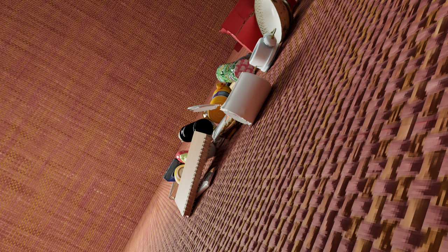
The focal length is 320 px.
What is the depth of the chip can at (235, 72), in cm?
111.7
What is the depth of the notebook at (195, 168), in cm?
85.8
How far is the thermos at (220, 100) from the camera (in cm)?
112.5
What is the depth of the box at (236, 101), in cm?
68.2
